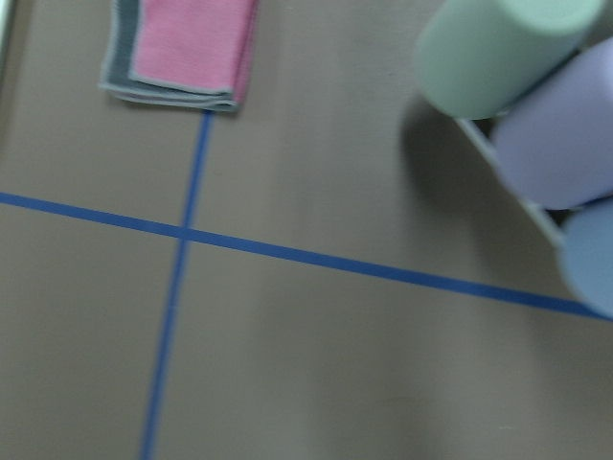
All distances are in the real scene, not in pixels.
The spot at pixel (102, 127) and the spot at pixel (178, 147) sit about 8 cm from each other.
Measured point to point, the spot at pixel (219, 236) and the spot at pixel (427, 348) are 19 cm apart.
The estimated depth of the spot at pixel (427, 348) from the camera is 34 cm.
